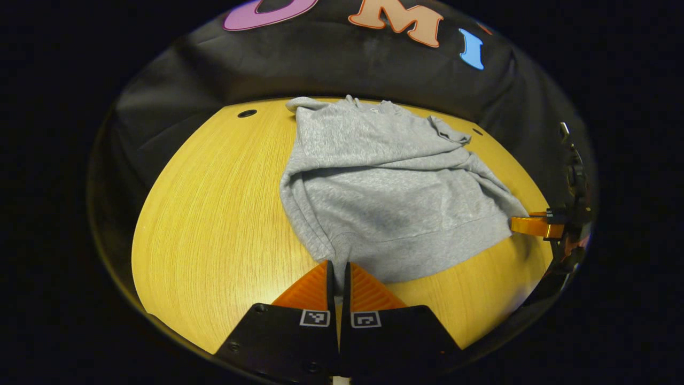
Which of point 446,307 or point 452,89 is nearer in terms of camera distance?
point 446,307

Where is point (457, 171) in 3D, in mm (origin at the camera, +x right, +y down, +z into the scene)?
(204, -51, 251)

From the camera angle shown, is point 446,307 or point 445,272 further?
point 445,272

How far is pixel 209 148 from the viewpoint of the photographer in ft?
0.826

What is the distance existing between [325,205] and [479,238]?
20.8cm

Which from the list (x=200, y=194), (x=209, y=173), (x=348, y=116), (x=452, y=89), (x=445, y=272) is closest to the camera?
(x=445, y=272)

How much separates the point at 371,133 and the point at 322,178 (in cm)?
11.2

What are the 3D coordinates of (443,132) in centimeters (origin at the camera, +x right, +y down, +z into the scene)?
(23.7, -17.1, 32.2)

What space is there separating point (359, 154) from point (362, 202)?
0.081m

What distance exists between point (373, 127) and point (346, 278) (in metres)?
0.247

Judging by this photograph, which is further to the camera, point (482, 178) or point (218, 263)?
point (482, 178)

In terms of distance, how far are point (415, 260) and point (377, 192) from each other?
9.9cm

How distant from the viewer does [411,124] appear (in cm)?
33.8

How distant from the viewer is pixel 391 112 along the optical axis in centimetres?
38.5

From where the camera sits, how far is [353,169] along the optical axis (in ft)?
0.728

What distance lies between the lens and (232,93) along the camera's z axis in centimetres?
35.5

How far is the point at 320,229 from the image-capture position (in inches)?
6.30

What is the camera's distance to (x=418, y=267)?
147 mm

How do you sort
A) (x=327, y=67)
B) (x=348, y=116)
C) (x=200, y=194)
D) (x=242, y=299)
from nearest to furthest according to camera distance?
(x=242, y=299) → (x=200, y=194) → (x=348, y=116) → (x=327, y=67)

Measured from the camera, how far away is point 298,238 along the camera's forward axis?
15.6 centimetres

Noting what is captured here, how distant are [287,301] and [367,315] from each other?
4.6 cm

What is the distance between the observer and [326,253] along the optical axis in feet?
0.475

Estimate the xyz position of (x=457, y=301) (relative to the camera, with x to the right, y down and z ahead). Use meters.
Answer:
(0.128, 0.131, 0.122)
